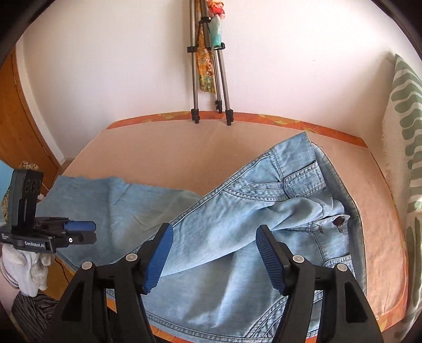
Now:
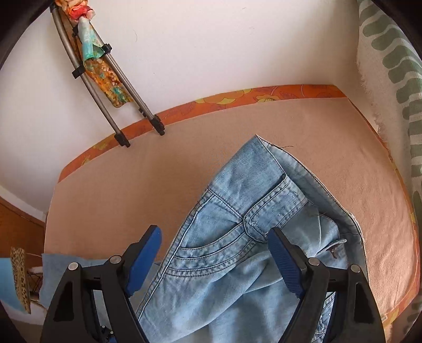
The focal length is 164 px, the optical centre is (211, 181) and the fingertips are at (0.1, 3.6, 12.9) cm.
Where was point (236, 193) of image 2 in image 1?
[285, 160]
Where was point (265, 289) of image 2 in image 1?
[289, 232]
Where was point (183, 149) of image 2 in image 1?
[244, 138]
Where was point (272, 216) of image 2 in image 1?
[301, 186]
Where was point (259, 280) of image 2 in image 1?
[287, 220]
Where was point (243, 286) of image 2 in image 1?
[275, 221]
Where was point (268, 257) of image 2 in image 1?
[298, 203]
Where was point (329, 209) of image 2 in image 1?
[341, 192]
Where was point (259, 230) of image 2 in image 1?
[292, 191]
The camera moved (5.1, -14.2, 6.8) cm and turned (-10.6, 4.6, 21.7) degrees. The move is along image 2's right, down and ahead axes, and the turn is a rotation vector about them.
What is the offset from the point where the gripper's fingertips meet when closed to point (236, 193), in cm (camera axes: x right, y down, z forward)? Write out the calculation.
Match in image 1: (285, 160)
Lens distortion: too large to triangulate
Depth ≈ 17.9 cm
Right of the camera = (x - centre x) * depth / focal length = (236 - 211) * 17.9 / 164 = 2.7 cm
Down from the camera = (y - centre y) * depth / focal length = (193 - 181) * 17.9 / 164 = 1.3 cm
Offset = (right, down, depth) - fingertips = (2.7, 1.3, 17.9) - (0.1, 3.6, 12.9) = (2.6, -2.3, 5.0) cm
If I closed now, would that point be between the fingertips? no
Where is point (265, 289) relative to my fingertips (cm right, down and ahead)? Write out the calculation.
Match in image 1: (289, 232)
Lens distortion: too large to triangulate
Depth ≈ 16.4 cm
Right of the camera ≈ 6.7 cm
Down from the camera ≈ 13.3 cm
Offset = (right, down, depth) - fingertips = (6.7, 13.3, 16.4) - (0.1, 3.6, 12.9) = (6.6, 9.7, 3.5) cm
If I closed now, would that point be between the fingertips? no
